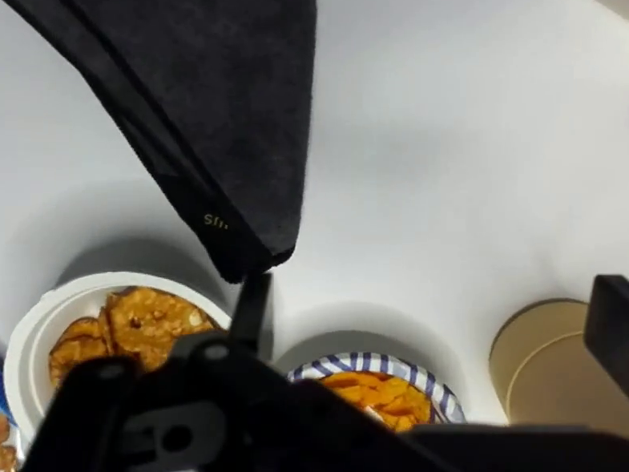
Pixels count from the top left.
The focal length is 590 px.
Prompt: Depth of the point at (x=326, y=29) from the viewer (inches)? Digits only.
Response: 13.6

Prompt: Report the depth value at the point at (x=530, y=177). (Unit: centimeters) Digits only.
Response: 37.4

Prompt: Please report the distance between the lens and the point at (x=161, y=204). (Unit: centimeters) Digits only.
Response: 38.3

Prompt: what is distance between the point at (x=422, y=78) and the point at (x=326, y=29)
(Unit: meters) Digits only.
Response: 0.065

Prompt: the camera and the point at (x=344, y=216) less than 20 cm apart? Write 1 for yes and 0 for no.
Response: 0

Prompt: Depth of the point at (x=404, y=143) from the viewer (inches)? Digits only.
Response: 14.5

